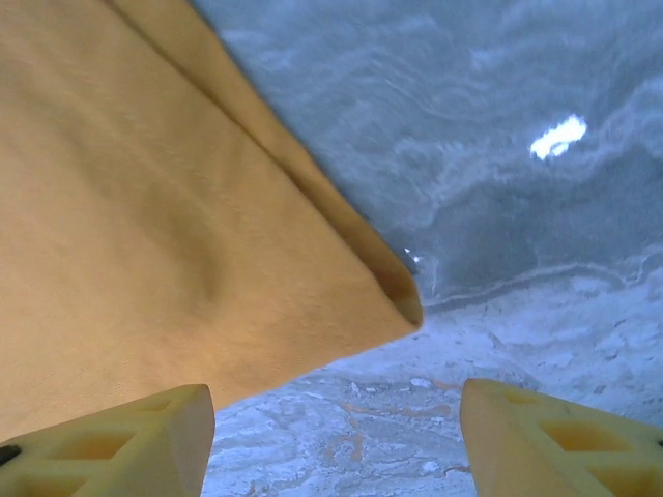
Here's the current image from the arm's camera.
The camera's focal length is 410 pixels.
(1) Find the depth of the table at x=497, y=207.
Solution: about 0.097 metres
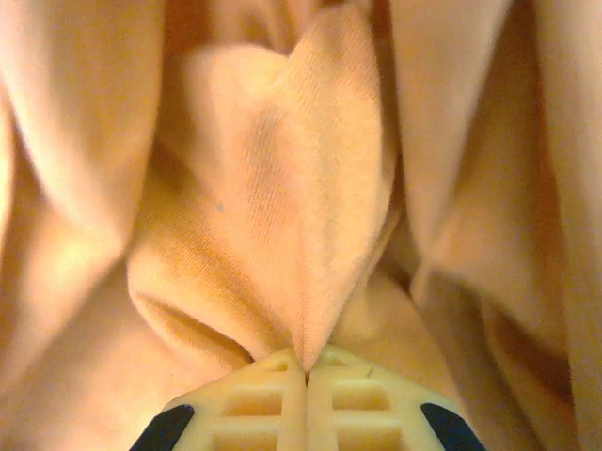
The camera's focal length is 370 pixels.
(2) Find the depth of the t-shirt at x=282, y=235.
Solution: about 0.081 metres
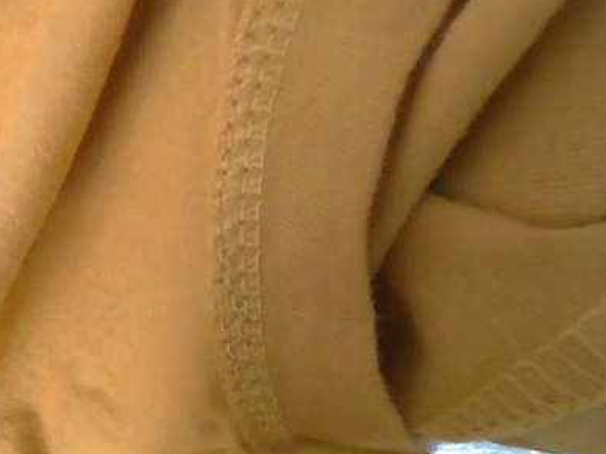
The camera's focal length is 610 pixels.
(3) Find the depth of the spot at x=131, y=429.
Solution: about 0.103 metres
